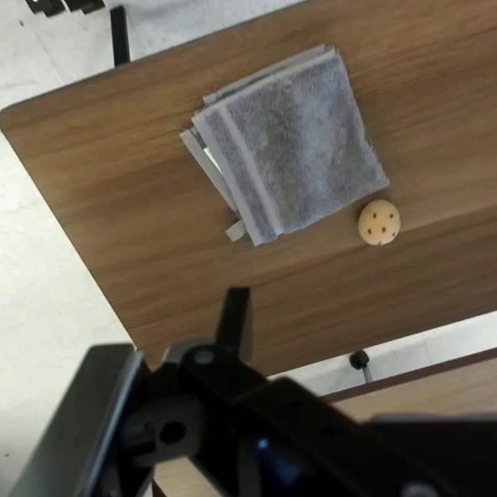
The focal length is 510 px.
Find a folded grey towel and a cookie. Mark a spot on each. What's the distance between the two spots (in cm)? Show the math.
Folded grey towel: at (299, 145), depth ≈ 54.7 cm
Cookie: at (379, 221), depth ≈ 57.9 cm
Difference across the image ≈ 12.2 cm
Depth difference = 57.9 - 54.7 = 3.2 cm
Total distance = √(difference across the image² + depth difference²) = √(12.2² + 3.2²) = 12.6 cm
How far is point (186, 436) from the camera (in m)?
0.115
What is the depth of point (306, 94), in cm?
52.0
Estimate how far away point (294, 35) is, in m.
0.507
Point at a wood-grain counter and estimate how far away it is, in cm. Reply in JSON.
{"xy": [472, 137], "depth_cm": 56.7}
